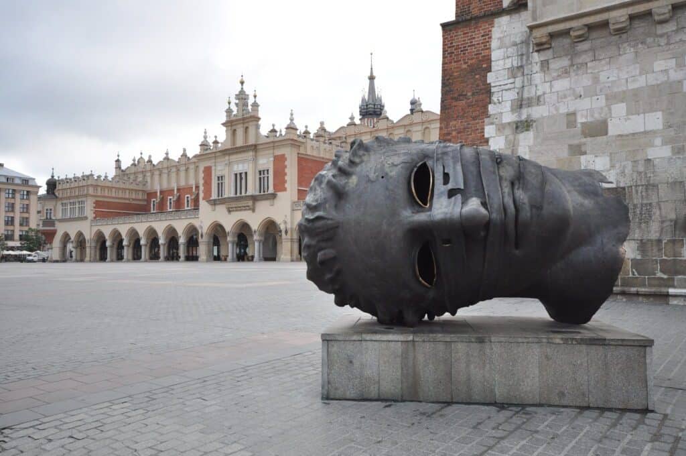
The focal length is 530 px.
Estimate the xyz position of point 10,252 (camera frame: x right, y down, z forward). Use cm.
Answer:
(-4277, 314, 6794)

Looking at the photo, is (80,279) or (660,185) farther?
(80,279)

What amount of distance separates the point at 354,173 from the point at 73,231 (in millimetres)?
66554

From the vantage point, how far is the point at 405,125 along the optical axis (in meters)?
50.1

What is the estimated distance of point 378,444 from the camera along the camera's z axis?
2.88 meters

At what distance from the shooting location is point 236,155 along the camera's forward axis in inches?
1866

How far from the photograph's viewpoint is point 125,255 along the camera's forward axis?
55.8m

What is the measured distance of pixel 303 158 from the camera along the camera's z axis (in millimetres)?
44062

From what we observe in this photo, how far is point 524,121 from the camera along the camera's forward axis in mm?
10953

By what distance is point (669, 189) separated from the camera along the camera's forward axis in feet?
31.0

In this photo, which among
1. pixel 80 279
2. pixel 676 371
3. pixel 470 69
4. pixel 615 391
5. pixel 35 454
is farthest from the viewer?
pixel 80 279

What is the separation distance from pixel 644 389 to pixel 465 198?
5.61ft

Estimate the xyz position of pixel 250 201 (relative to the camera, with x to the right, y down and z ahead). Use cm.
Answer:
(-785, -224, 4472)

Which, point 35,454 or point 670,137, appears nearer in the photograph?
point 35,454

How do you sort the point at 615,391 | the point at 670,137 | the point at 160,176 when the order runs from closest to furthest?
1. the point at 615,391
2. the point at 670,137
3. the point at 160,176

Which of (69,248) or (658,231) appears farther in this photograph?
(69,248)

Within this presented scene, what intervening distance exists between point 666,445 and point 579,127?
861cm

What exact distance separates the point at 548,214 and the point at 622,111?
302 inches

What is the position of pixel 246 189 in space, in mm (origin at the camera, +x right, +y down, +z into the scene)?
(-8519, -3390, 46500)

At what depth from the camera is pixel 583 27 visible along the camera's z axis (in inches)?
399

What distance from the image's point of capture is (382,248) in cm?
357

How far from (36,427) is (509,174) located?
11.4 ft

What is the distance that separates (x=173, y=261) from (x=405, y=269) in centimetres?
4859
